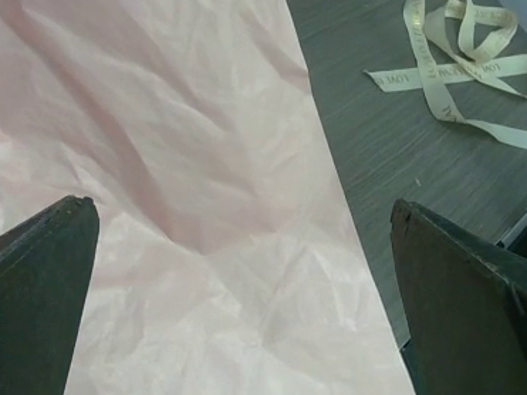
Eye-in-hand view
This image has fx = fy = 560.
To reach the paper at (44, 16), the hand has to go left.
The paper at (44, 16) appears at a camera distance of 36.3 cm.
